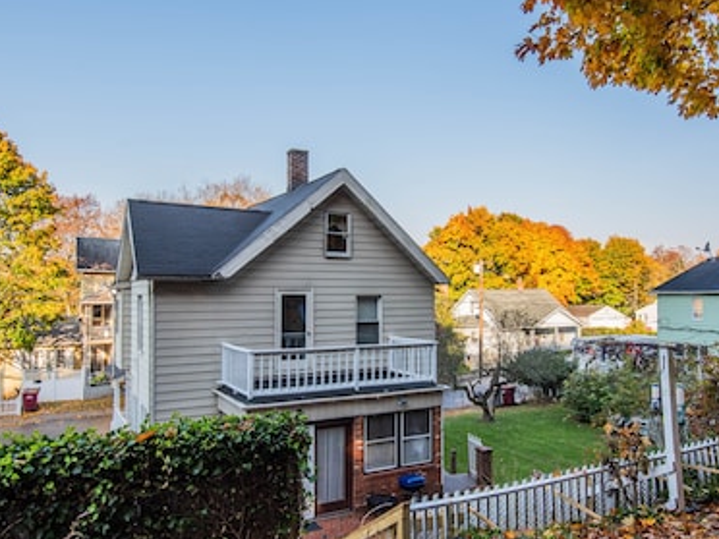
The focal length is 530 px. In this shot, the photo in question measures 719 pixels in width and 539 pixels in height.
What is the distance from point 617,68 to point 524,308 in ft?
93.5

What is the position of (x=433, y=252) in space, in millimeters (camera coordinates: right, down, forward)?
(6639, -1517, 46159)

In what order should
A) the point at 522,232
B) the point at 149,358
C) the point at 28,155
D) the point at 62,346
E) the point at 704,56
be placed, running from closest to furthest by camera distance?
the point at 704,56 → the point at 149,358 → the point at 28,155 → the point at 62,346 → the point at 522,232

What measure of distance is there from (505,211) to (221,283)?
43.5 m

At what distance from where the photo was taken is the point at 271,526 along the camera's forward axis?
5.35 meters

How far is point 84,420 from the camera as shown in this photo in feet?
69.3

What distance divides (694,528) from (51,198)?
80.1ft

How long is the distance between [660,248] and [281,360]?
7072 centimetres

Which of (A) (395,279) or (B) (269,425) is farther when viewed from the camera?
(A) (395,279)

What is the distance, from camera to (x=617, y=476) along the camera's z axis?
7.22 m

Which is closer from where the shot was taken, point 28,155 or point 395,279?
point 395,279

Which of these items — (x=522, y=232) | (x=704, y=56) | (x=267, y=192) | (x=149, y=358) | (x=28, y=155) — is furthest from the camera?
(x=522, y=232)

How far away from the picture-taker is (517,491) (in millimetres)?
7194

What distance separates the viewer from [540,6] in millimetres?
4441

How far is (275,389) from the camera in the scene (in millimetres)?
10531

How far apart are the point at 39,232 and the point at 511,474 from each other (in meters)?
20.6

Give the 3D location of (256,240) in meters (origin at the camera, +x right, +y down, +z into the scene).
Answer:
(-2.18, -0.61, 11.31)

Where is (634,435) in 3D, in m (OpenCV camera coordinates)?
(3.97, 2.39, 7.42)

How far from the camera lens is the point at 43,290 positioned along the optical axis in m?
22.5

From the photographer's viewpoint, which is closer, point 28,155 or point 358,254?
point 358,254

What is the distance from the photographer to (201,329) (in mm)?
11351

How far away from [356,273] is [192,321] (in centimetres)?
389

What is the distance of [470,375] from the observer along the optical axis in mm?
27226
